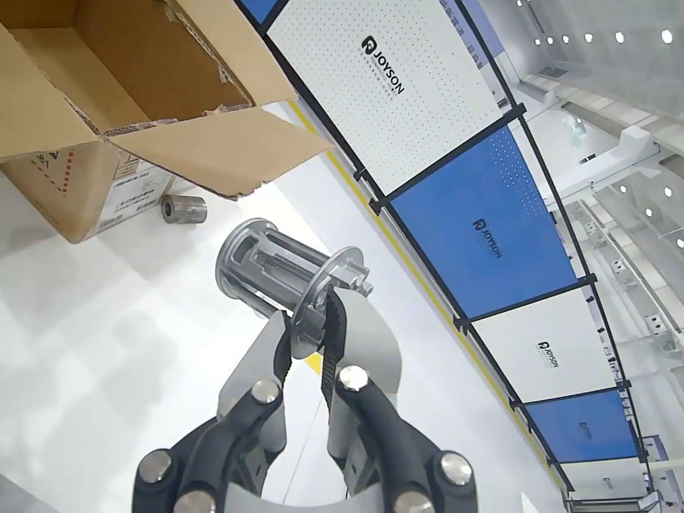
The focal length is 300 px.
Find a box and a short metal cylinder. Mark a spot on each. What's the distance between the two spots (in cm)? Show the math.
Box: at (97, 89), depth: about 39.5 cm
Short metal cylinder: at (184, 210), depth: about 41.6 cm
Difference in the image plane: about 21.8 cm
Depth difference = 41.6 - 39.5 = 2.1 cm
Distance = sqrt(difference in the image plane^2 + depth difference^2) = sqrt(21.8^2 + 2.1^2) = 21.9 cm
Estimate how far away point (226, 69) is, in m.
0.37
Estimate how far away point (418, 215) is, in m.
2.47
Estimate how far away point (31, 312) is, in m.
0.28
